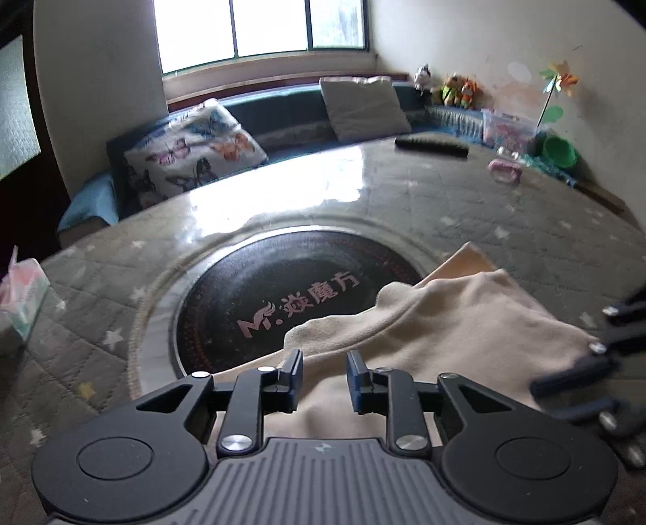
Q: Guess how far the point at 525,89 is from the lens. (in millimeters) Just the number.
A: 1380
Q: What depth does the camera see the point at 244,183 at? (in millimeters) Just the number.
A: 470
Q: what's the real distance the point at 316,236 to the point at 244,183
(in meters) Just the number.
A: 0.221
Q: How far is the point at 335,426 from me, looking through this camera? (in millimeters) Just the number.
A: 153
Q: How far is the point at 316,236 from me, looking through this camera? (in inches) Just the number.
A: 13.0
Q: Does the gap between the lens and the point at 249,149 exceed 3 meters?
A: No.
